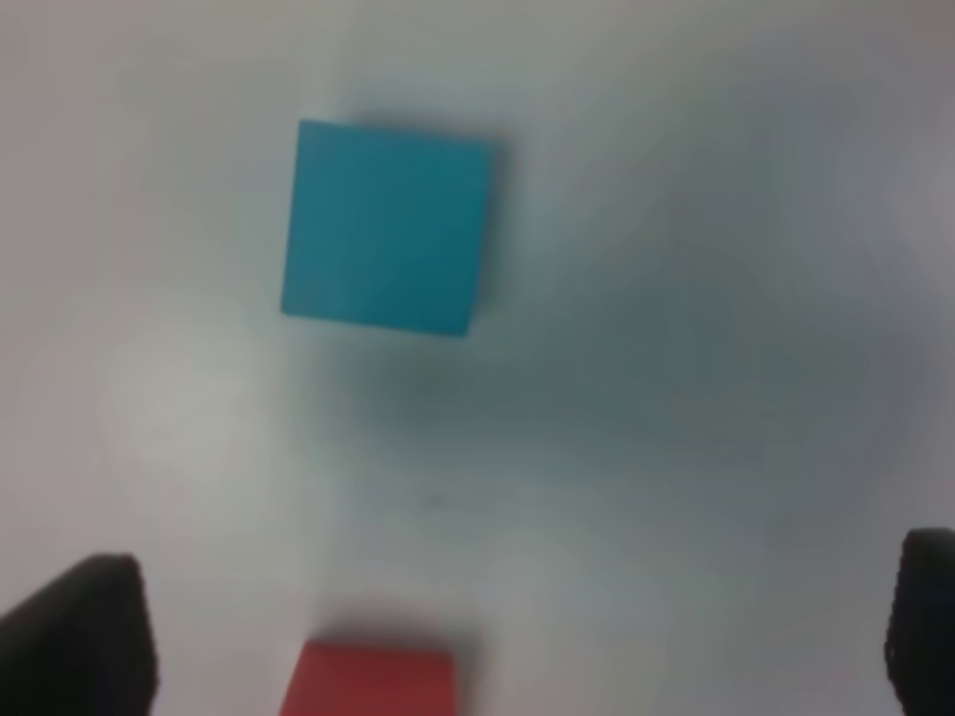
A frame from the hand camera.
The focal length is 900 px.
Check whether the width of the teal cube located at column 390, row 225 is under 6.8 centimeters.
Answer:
yep
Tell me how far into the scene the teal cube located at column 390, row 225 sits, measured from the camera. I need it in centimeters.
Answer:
18.3
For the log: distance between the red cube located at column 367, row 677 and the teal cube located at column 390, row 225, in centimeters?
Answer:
10.8
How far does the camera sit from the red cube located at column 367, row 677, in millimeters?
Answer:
216
